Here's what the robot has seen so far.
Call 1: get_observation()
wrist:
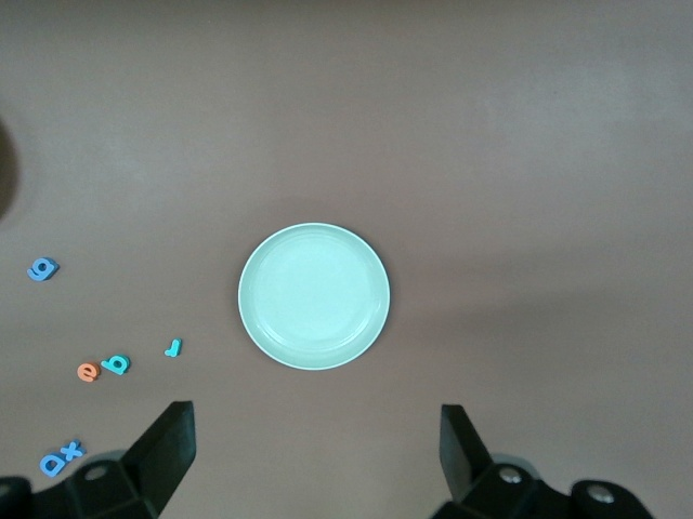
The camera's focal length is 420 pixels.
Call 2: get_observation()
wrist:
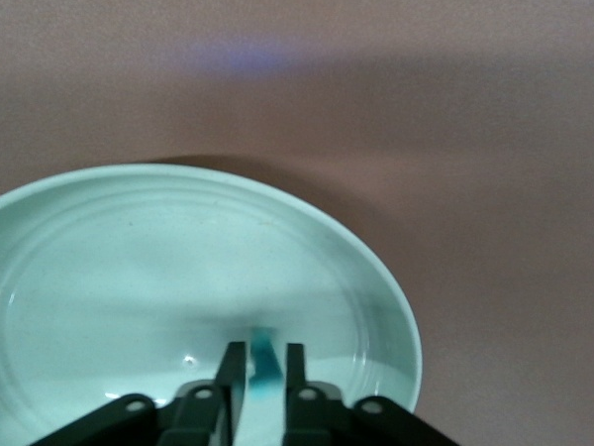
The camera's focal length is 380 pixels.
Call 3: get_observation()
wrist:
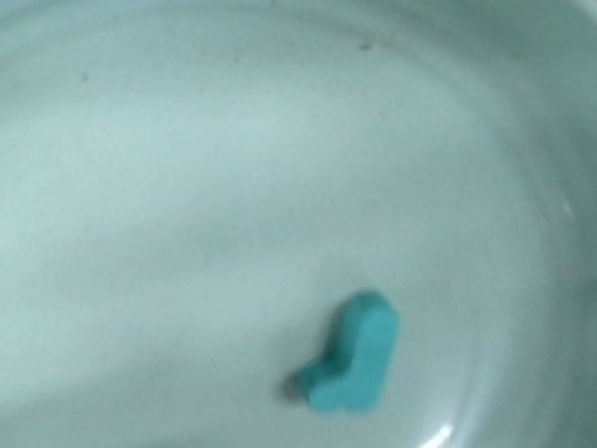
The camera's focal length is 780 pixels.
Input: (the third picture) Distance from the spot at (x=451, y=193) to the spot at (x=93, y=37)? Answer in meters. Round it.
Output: 0.07 m
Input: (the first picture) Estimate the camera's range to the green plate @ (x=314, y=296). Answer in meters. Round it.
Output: 0.57 m
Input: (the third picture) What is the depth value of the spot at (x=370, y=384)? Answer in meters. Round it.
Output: 0.16 m
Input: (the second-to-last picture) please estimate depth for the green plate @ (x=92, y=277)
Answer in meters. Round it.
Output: 0.15 m
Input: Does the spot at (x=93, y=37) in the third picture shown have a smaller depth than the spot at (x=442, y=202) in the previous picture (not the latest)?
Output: yep
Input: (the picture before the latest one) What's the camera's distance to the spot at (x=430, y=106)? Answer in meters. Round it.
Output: 0.14 m
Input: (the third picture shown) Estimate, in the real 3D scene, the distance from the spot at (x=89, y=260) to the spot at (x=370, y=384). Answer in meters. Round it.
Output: 0.06 m
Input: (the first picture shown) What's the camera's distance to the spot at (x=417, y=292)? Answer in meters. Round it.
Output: 0.58 m
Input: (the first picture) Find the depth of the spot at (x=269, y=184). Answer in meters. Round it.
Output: 0.55 m
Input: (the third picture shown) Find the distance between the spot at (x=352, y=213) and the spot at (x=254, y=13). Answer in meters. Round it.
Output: 0.04 m
